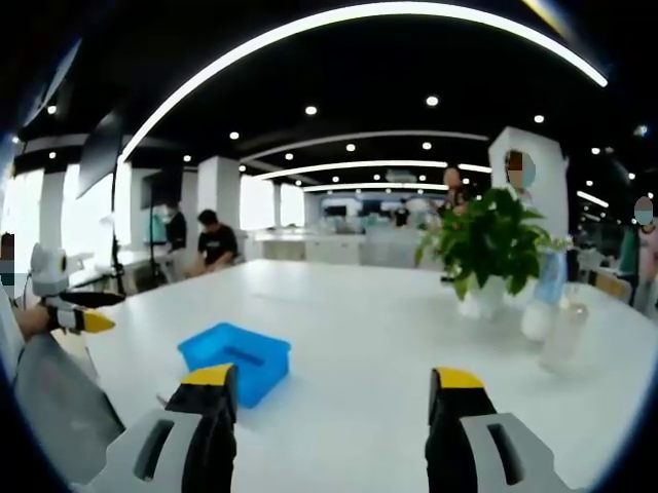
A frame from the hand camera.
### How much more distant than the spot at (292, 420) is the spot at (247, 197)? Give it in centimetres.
Roughly 450 centimeters

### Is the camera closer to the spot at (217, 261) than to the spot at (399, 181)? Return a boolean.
True

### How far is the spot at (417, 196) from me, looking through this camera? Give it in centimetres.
Roughly 449 centimeters

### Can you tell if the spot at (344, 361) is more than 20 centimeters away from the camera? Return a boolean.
True

